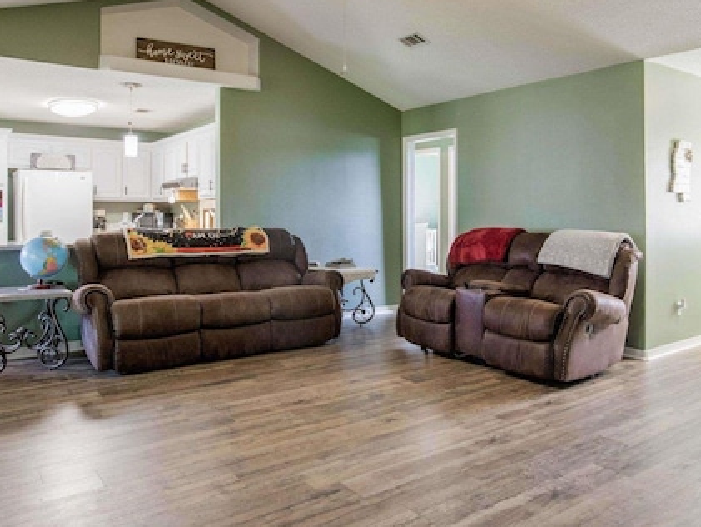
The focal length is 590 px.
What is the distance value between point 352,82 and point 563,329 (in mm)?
4086

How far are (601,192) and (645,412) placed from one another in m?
2.12

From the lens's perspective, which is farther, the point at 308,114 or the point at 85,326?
the point at 308,114

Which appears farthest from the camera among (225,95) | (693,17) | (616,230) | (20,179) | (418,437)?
(20,179)

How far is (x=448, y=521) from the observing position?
2266mm

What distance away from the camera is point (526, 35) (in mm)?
4650

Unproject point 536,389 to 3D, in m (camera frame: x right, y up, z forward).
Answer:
(1.26, -0.84, 3.95)

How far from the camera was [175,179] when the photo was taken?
8.39 m

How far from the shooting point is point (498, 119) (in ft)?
19.1

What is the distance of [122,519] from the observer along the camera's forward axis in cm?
238

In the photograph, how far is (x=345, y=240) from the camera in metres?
6.87

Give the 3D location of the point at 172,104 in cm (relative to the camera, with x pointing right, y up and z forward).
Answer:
(-210, 189, 707)

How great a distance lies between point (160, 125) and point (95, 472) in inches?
268

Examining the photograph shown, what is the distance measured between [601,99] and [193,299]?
3780 millimetres

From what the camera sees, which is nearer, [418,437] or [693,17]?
[418,437]

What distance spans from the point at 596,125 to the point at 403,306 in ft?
7.51

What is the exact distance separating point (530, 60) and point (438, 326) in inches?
96.8

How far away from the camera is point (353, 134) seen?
6.84m

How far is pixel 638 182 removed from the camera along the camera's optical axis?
4602 mm

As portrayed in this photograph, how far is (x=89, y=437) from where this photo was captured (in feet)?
10.6

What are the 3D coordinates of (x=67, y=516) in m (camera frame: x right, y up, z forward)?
(-1.08, -0.96, 2.41)

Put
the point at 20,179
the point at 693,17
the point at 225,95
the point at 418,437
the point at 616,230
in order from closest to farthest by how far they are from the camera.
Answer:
the point at 418,437 < the point at 693,17 < the point at 616,230 < the point at 225,95 < the point at 20,179

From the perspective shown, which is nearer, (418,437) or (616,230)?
(418,437)
